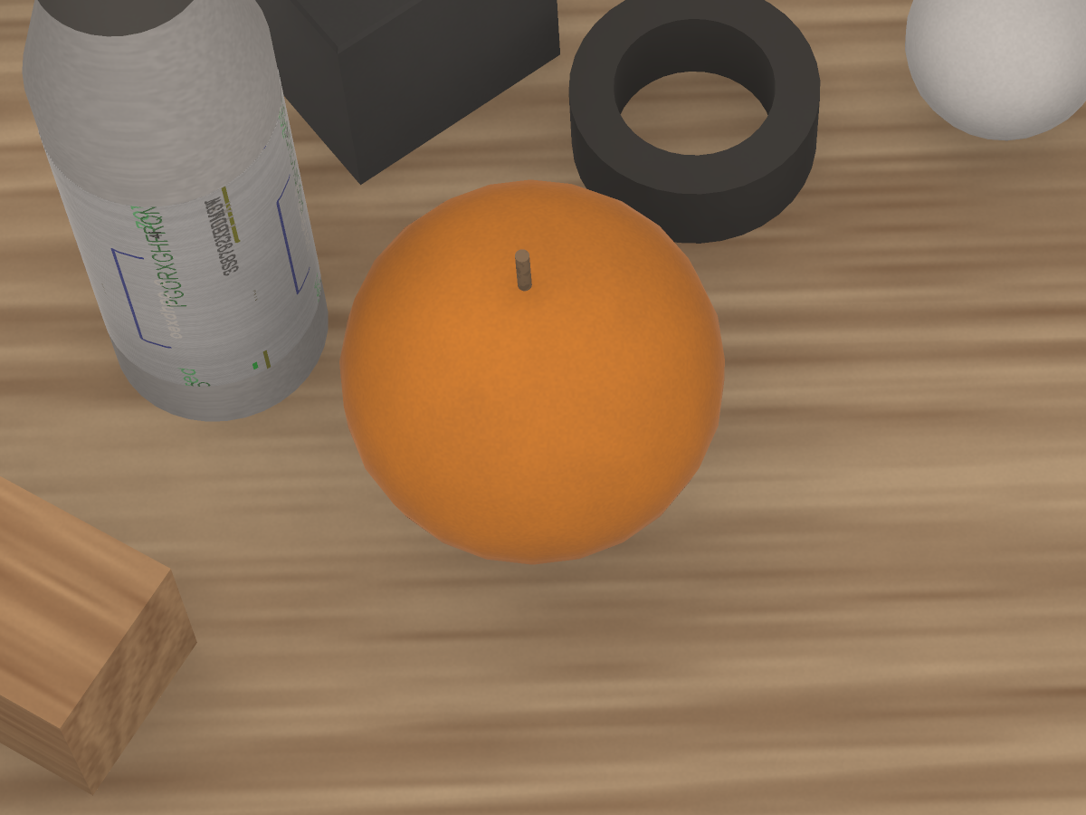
Operator: how about the spot at pixel 606,321, is it farther than 73 cm from the camera
Return a boolean.
Robot: false
Operator: Depth reading at the spot at pixel 716,167?
Robot: 59.7 cm from the camera.
Operator: Determine whether the spot at pixel 109,667 is positioned at a distance of less than 35 cm from the camera. Return a boolean.
Robot: false
Operator: Tell me the distance from the viewpoint to the spot at pixel 1030,344.
Robot: Around 59.9 cm.
Operator: What's the depth of the spot at pixel 664,246 in this frame?
Robot: Estimated at 55.0 cm.
Operator: I need to know if the spot at pixel 57,770 is closer than 40 cm to the camera. Return a boolean.
Robot: false
Operator: Find the distance between the spot at pixel 624,482 and the camera.
Robot: Estimated at 53.9 cm.
